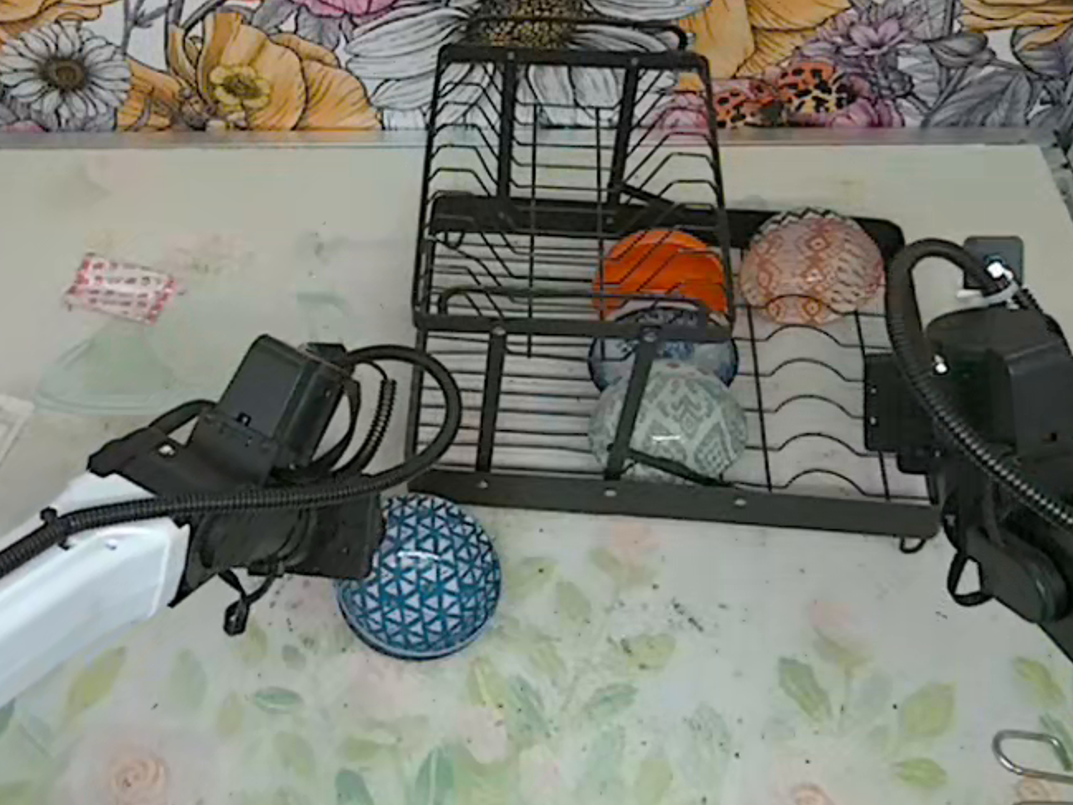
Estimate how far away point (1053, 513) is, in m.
0.536
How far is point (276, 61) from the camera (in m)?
1.209
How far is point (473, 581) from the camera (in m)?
0.902
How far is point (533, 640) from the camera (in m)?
0.917
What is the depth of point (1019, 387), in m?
0.599
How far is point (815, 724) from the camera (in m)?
0.878
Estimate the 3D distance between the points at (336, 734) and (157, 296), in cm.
42.5
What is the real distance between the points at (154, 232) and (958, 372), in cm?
76.0
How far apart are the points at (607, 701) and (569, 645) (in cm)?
4.8
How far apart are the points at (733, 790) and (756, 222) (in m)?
0.452
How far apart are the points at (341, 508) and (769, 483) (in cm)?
36.9
